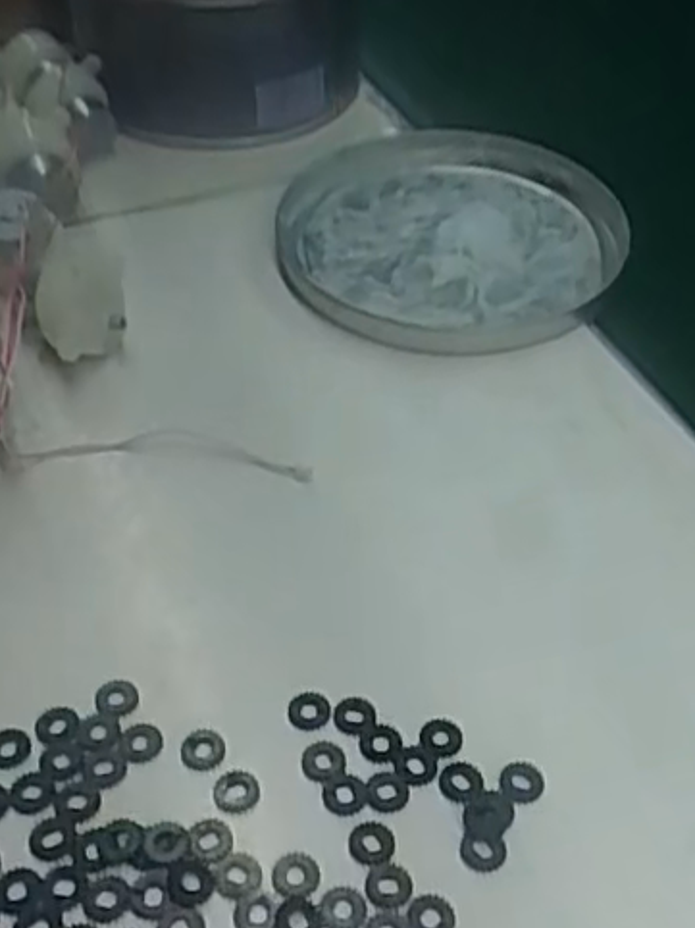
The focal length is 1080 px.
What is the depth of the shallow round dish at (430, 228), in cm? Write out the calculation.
Edges: (275, 241), (629, 241)
True size ≈ 13.8 cm
Size in pixels = 629 - 275 = 354 px
Distance = focal length × true size / size in pixels = 1080 × 13.8 / 354 = 42.1 cm
